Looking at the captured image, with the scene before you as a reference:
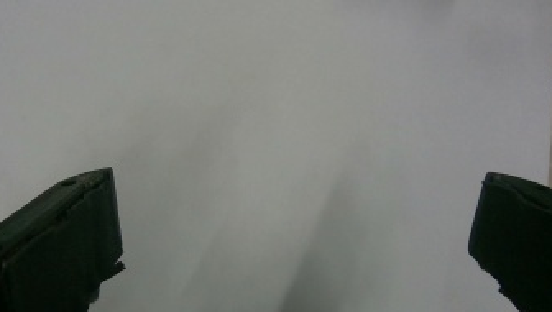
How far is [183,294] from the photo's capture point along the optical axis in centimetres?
13.1

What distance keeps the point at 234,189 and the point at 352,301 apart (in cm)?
6.7

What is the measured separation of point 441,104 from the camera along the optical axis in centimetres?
20.0

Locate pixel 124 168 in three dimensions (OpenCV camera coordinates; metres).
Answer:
(-0.065, 0.005, 0.149)

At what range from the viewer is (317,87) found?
0.621ft

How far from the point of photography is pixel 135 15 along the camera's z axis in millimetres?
190

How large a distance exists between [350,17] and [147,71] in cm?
12.4

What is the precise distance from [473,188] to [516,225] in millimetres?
113

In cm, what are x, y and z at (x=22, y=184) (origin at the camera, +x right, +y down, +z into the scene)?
(-10.2, 1.2, 13.8)

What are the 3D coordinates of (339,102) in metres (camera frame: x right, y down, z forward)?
(0.032, -0.027, 0.187)

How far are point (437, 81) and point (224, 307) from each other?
0.17 metres

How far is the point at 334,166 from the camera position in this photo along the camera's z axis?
169 mm

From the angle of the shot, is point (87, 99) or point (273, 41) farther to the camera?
point (273, 41)

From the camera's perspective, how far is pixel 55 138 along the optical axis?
14.9 cm

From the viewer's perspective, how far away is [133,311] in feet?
0.41

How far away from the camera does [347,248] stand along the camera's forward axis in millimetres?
151

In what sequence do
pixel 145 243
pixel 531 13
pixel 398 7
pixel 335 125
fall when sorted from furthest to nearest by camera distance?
pixel 531 13
pixel 398 7
pixel 335 125
pixel 145 243

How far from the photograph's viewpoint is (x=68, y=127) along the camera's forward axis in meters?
0.15

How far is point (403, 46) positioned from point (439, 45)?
0.98 inches

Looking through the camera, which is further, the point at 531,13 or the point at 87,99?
the point at 531,13

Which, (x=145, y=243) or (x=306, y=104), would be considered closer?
(x=145, y=243)

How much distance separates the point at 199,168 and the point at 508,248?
0.379 ft

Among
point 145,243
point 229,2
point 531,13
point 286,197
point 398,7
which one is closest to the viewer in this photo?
point 145,243
